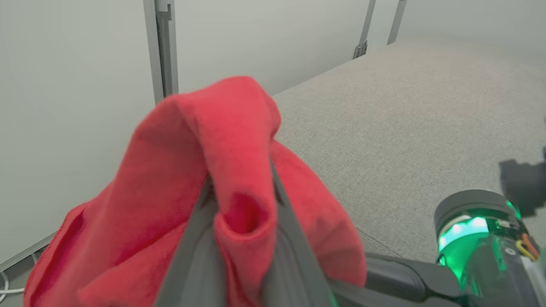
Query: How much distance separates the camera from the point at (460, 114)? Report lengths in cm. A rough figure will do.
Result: 63
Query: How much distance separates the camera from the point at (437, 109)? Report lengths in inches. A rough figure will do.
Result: 25
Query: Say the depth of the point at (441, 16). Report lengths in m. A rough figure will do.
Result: 1.24
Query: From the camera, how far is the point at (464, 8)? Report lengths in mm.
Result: 1167
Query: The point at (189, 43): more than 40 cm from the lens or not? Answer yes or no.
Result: Yes.
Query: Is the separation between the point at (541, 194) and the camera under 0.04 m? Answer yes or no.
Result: No.
